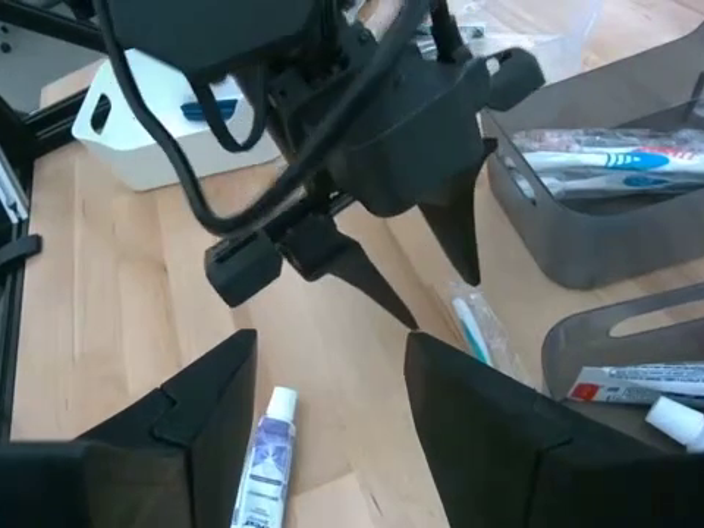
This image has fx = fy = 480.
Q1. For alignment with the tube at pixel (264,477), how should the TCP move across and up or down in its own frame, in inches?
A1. 1.1 to the left, then 6.1 down

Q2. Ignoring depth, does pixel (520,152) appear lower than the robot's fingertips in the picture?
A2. no

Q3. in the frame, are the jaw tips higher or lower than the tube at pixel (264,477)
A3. higher

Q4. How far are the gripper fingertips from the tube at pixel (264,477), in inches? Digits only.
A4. 7.8

